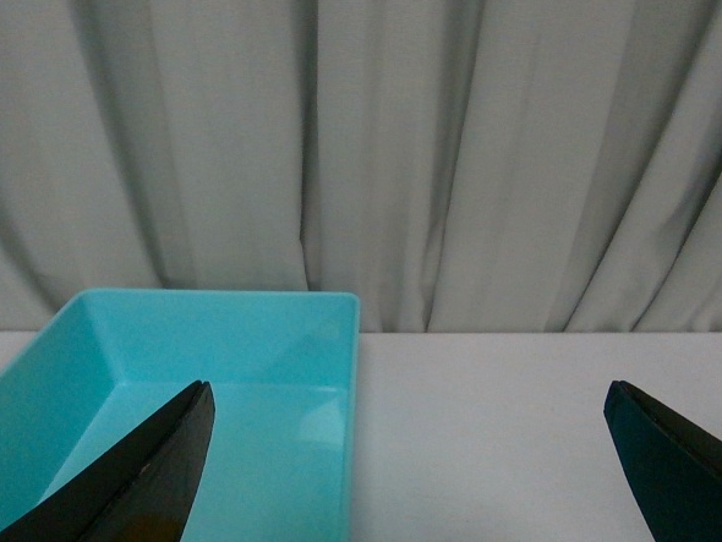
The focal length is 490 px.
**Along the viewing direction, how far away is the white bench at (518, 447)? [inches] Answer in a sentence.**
Along the camera's viewing axis, the white bench at (518, 447) is 15.9 inches out.

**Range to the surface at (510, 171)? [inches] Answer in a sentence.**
Measured from the camera, the surface at (510, 171) is 16.3 inches away.

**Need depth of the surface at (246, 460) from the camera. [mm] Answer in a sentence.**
From where the picture was taken, the surface at (246, 460) is about 387 millimeters away.

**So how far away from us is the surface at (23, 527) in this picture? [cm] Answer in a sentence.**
From the viewpoint of this photo, the surface at (23, 527) is 6.1 centimeters away.

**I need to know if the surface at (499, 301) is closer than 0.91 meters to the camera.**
Yep

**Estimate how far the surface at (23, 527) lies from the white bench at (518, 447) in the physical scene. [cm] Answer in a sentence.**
The vector from the white bench at (518, 447) to the surface at (23, 527) has a length of 40.2 centimeters.

